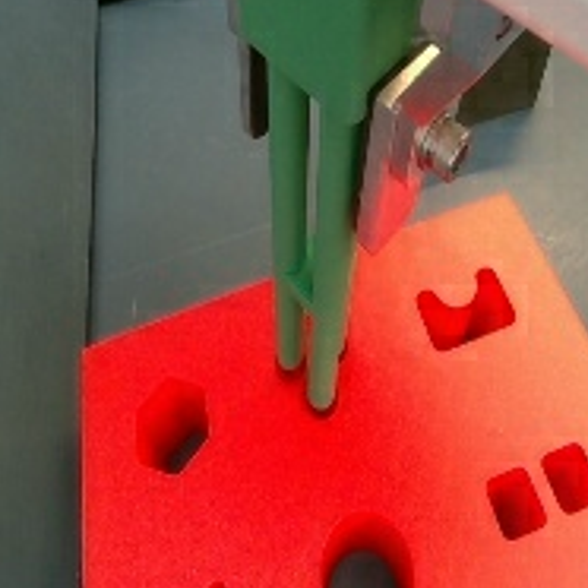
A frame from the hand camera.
<question>How far into the scene is the spot at (36, 422), counting from the camera?</question>
<answer>10.0 in</answer>
<question>What's the front-to-back distance from the spot at (140, 339) to the spot at (501, 169), relative to the camera?</question>
<answer>3.6 in</answer>
<question>Which of the two, the spot at (327, 67) or the spot at (384, 542), is further from the camera?</question>
<answer>the spot at (384, 542)</answer>
<question>What is the depth value of the spot at (494, 99)?</question>
<answer>13.5 in</answer>
<question>From the camera, how far is the spot at (263, 403)?</question>
<answer>8.8 in</answer>
